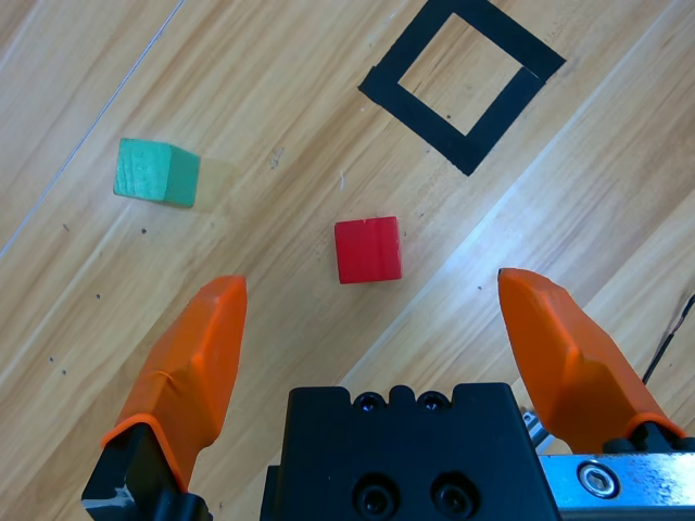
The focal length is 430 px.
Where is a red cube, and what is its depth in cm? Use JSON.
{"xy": [368, 250], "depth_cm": 27.1}
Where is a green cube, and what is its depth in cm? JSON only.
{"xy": [158, 173], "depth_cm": 29.1}
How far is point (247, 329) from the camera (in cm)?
32.8
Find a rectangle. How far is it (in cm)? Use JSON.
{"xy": [418, 129], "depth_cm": 30.5}
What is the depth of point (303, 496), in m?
0.063
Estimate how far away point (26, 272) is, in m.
0.355
